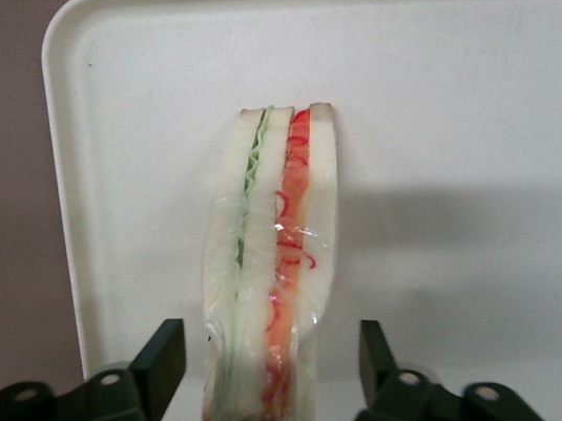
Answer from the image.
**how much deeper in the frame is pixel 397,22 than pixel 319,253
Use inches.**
1.7

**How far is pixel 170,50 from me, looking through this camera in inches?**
8.1

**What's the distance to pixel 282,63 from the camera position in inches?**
7.9

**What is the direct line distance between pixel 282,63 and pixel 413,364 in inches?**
6.9

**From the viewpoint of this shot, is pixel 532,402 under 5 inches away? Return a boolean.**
False

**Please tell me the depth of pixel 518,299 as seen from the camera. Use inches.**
8.3

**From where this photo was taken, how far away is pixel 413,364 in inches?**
8.8

